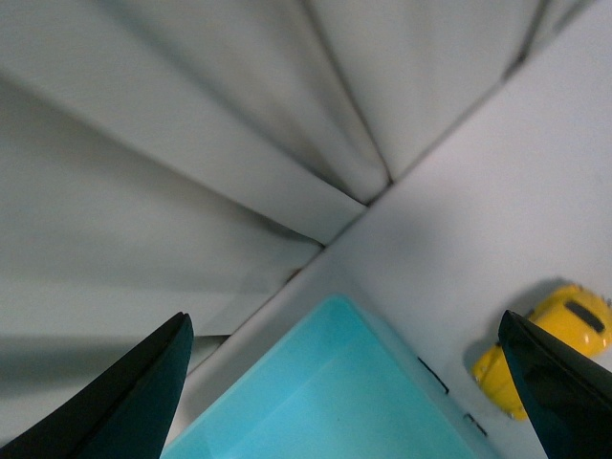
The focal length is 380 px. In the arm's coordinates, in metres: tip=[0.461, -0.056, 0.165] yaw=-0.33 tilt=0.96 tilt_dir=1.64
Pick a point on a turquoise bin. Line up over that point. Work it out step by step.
Turquoise bin: pixel (330, 394)
Going straight down, the gripper lands at: (457, 350)
Offset right in the picture ≈ -0.109 m
Offset up in the picture ≈ -0.036 m
Picture right, in the arm's axes = (cos(yaw), sin(yaw)) = (cos(-0.33), sin(-0.33)) = (0.946, -0.324)
Picture up, in the arm's axes = (-sin(yaw), cos(yaw)) = (0.324, 0.946)
Move = offset right * picture right + offset up * picture up = -0.109 * (0.946, -0.324) + (-0.036) * (0.324, 0.946) = (-0.115, 0.001) m
Goal = tip + move = (0.461, -0.056) + (-0.115, 0.001) = (0.346, -0.055) m
Length of the move = sqrt((-0.115)^2 + 0.001^2) = 0.115 m
Lined up before the move (within 0.02 m)? 0.115 >= 0.02, so no
